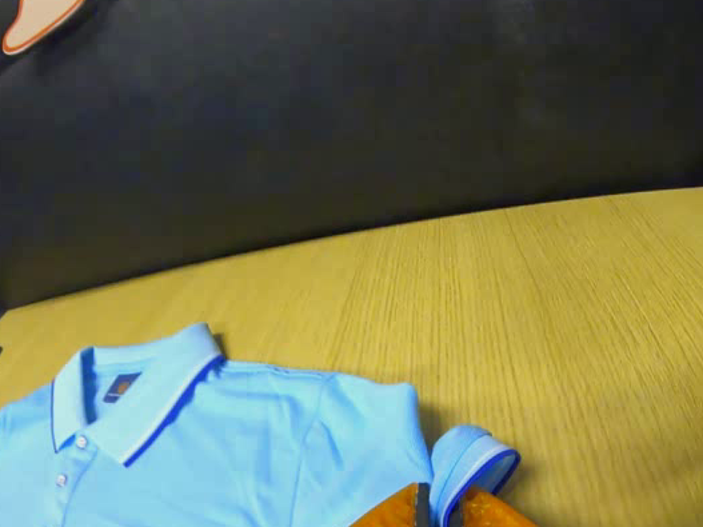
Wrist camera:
Compare the surface at column 510, row 247 with the surface at column 640, row 359: which one is closer to the camera? Use a full sentence.
Looking at the surface at column 510, row 247 and the surface at column 640, row 359, what sits nearer the lens is the surface at column 640, row 359.
Check if the surface at column 571, row 291 is closer to camera than the surface at column 324, row 63.
yes
The surface at column 343, row 90 or the surface at column 591, row 432: which one is nearer the camera? Use a full sentence.
Between the surface at column 343, row 90 and the surface at column 591, row 432, the one closer to the camera is the surface at column 591, row 432.
Report the point-to-point distance between the surface at column 571, row 291 and the surface at column 640, row 359. Give it in centimetres. A rough figure will do. Use a full sentence.
The surface at column 571, row 291 and the surface at column 640, row 359 are 7 cm apart.
